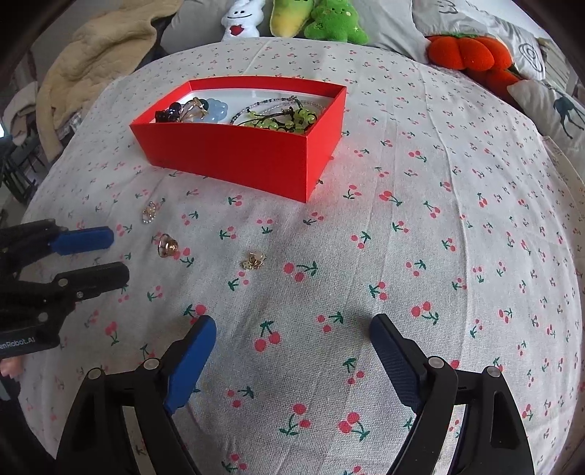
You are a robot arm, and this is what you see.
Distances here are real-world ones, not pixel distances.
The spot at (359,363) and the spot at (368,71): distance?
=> roughly 0.389 m
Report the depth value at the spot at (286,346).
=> roughly 0.108 m
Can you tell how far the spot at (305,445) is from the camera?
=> roughly 0.078 m
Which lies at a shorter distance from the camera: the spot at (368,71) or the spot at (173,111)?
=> the spot at (173,111)
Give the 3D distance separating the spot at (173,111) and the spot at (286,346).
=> roughly 0.202 m
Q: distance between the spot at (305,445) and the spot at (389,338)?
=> roughly 0.065 m
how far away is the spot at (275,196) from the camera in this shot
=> roughly 0.156 m
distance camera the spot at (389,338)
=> roughly 0.087 m
